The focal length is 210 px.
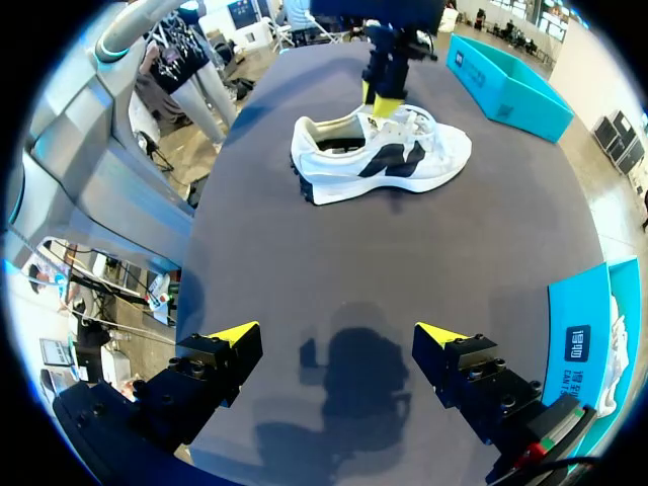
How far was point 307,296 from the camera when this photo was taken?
273 millimetres

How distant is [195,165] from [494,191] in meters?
2.066

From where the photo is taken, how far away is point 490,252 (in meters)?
0.262

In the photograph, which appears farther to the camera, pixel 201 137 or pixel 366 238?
pixel 201 137

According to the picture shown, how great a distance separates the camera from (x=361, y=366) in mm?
237

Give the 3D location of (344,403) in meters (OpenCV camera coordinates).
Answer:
(0.008, 0.198, 0.221)

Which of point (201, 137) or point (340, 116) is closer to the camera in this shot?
point (340, 116)

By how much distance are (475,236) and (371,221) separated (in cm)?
16.3

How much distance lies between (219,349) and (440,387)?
0.096m

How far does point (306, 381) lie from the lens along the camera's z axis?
236 mm

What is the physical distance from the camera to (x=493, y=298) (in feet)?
0.790

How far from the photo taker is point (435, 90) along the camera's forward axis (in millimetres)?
401

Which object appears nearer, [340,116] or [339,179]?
[339,179]

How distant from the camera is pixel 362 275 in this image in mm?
274

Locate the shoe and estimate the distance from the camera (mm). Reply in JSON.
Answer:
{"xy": [385, 156], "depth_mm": 243}

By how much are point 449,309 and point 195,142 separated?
2429 millimetres

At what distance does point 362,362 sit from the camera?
238mm

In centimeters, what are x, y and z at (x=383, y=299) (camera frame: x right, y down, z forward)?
(5.7, 6.4, 26.2)
